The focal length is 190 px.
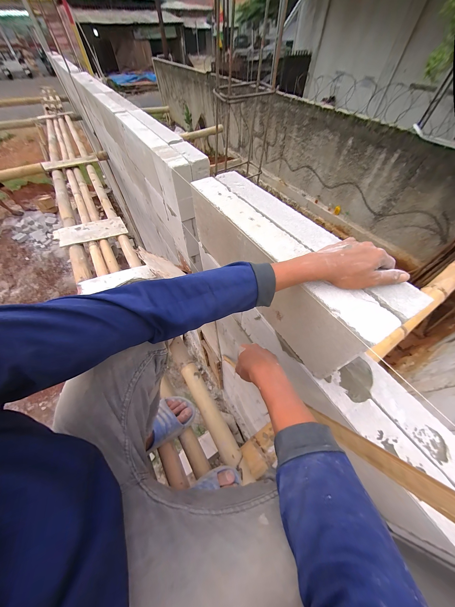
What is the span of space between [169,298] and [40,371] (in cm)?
15.3

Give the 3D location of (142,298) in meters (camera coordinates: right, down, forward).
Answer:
(-0.112, -0.006, 0.254)

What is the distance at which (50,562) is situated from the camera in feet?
0.546

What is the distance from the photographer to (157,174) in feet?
2.668

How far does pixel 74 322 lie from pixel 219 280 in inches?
7.06

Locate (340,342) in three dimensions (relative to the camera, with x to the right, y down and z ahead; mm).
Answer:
(189, 65, 325)

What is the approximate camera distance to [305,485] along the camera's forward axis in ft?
0.646

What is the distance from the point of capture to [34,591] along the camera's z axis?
0.151 metres

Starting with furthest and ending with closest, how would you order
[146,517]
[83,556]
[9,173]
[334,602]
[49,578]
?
1. [9,173]
2. [146,517]
3. [83,556]
4. [49,578]
5. [334,602]

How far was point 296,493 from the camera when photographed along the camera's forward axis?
19.9 cm

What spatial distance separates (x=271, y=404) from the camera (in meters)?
0.282

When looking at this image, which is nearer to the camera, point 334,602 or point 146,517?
point 334,602

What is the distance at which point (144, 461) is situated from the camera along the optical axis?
0.361m

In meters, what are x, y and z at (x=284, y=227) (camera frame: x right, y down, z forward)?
(0.125, -0.169, 0.429)

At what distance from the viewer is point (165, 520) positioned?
0.921ft

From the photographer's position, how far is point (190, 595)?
8.59 inches

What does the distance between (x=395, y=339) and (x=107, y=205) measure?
6.391 feet

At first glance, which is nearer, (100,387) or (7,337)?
(7,337)

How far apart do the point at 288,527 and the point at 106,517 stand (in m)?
0.211

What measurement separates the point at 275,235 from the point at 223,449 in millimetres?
614

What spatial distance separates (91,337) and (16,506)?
0.503 feet

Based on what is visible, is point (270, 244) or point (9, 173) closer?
point (270, 244)

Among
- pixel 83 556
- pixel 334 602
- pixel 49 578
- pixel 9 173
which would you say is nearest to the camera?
pixel 334 602
